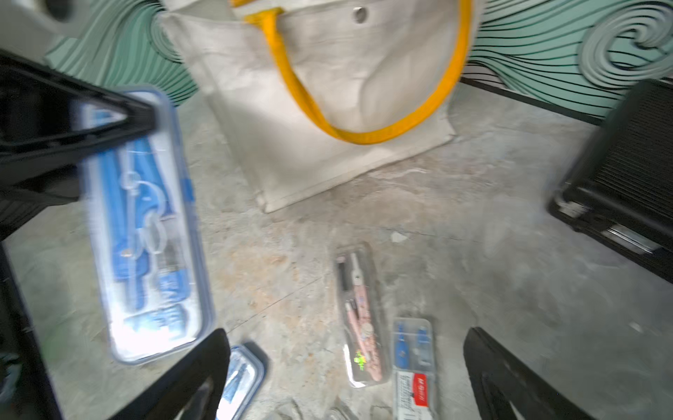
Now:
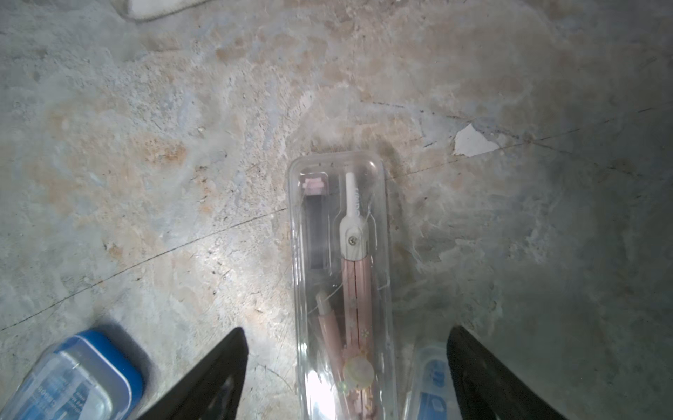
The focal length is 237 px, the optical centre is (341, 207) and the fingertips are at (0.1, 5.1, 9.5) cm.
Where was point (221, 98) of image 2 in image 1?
[301, 235]
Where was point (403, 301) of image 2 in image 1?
[382, 304]
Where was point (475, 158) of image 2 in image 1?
[400, 242]
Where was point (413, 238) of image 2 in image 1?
[382, 277]
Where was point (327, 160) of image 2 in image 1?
[344, 250]
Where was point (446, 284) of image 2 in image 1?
[399, 294]
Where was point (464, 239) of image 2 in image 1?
[402, 274]
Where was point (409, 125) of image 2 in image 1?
[373, 234]
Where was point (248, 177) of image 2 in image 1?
[313, 263]
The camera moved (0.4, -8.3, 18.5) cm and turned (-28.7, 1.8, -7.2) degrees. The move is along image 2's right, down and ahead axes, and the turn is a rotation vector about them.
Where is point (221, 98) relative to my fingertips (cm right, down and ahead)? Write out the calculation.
Same point in image 1: (301, 235)
Lens distortion: small
Corrected for the turn = (301, 235) rotated by (28.7, -1.8, 7.2) degrees = (294, 105)
Disparity in x = 294 − 221 = 73 px
Pixels from centre = 294 − 341 = -47 px
Depth = (focal length × move right − pixels from centre × move ahead) ÷ disparity = (237 × 0.4 − (-47) × 18.5) ÷ 73 = (94.8 − (-869.5)) ÷ 73 = 964.3 ÷ 73 = 13.2 cm
Right of the camera ≈ -6.8 cm
Down from the camera ≈ -5.7 cm
From the fingertips = (right, down, depth) − fingertips = (-6.8, -5.7, 13.2) − (0.1, 5.1, 9.5) = (-6.9, -10.8, 3.7) cm
Is that point where the fingertips would close? no
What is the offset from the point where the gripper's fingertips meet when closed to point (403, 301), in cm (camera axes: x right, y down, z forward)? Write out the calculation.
Same point in image 1: (382, 304)
Lens distortion: small
Corrected for the turn = (382, 304) rotated by (28.7, -1.8, 7.2) degrees = (367, 184)
Disparity in y = 184 − 301 = -117 px
Pixels from centre = 184 − 207 = -23 px
Depth = (focal length × move down − pixels from centre × move ahead) ÷ disparity = (237 × (-8.3) − (-23) × 18.5) ÷ (-117) = (-1967.1 − (-425.5)) ÷ (-117) = -1541.6 ÷ (-117) = 13.2 cm
Right of the camera ≈ 3.4 cm
Down from the camera ≈ 4.9 cm
From the fingertips = (right, down, depth) − fingertips = (3.4, 4.9, 13.2) − (0.1, 5.1, 9.5) = (3.3, -0.2, 3.7) cm
Is that point where the fingertips would close? no
